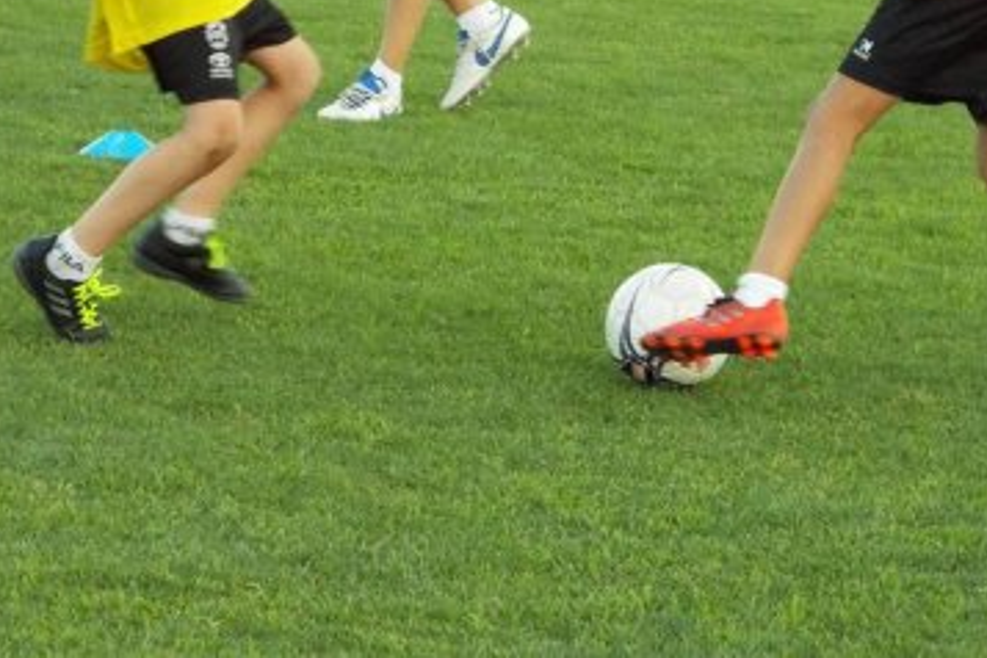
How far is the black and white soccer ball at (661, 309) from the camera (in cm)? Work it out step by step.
Edge pixels: (664, 262), (664, 384)
Physical size ≈ 22.8 cm
Apparent size = 384 - 262 = 122 px
Focal length ≈ 4970 px
Distance = focal length × physical size / apparent size = 4970 × 22.8 / 122 = 928.8 cm
